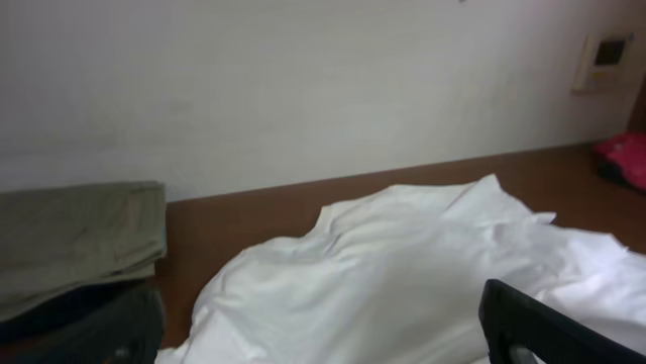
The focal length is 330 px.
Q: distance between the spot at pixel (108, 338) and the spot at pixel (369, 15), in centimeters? 61.4
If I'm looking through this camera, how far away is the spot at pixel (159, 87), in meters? 0.525
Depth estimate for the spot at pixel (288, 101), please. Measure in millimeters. 594
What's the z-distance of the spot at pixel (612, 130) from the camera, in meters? 0.871
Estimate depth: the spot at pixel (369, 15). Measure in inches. 22.6
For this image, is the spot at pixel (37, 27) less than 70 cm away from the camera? yes
